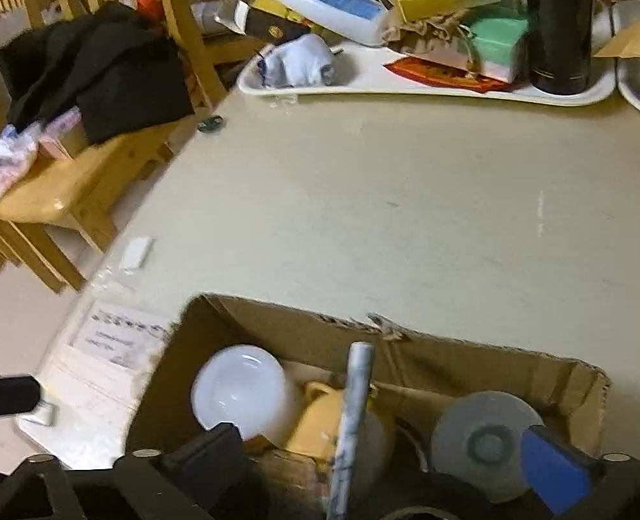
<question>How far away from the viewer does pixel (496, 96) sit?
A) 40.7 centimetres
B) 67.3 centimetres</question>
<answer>A</answer>
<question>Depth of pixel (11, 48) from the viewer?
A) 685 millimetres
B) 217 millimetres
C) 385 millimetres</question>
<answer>A</answer>
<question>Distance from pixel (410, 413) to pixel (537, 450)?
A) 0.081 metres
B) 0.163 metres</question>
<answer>B</answer>
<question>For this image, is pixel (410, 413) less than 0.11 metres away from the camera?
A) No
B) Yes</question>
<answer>A</answer>
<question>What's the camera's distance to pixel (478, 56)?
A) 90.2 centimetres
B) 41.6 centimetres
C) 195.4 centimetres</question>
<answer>B</answer>
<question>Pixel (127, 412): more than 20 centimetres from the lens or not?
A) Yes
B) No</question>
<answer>A</answer>
